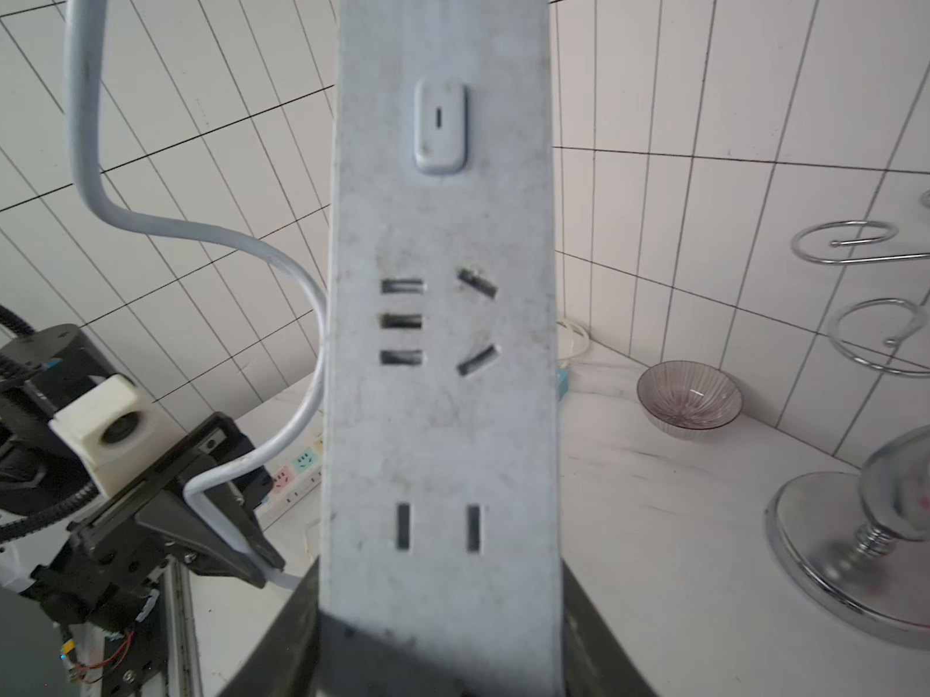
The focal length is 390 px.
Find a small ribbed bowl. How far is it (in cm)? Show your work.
Position in the image: (691, 398)
Endpoints: (669, 361), (710, 432)
Span in the image = √((710 − 669)² + (432 − 361)²) = 82 px
Real span ≈ 10.8 cm
Depth = focal length × real span / span in the image = 390 × 10.8 / 82 = 51.4 cm
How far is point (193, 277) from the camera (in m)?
0.673
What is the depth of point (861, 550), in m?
0.374
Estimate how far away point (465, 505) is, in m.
0.072
